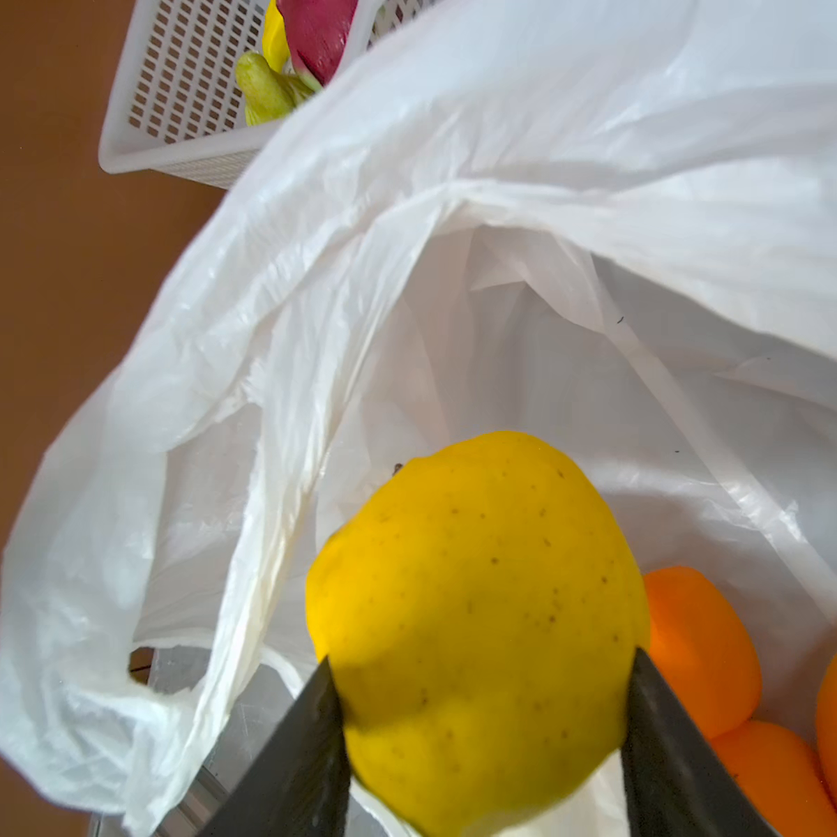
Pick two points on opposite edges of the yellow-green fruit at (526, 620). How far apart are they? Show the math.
Physical span ~ 5.6 cm
Opposite edges: (336, 684), (642, 582)
Span in pixels = sqrt((642 - 336)**2 + (684 - 582)**2) = 323 px
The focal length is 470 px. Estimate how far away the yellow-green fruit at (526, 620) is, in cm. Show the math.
Depth = focal length * physical span / span in pixels = 470 * 5.6 / 323 = 8.1 cm
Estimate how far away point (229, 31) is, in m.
0.467
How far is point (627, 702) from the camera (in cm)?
8.5
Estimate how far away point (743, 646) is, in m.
0.180
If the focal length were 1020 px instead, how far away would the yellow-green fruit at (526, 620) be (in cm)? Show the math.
Depth = focal length * physical span / span in pixels = 1020 * 5.6 / 323 = 17.7 cm
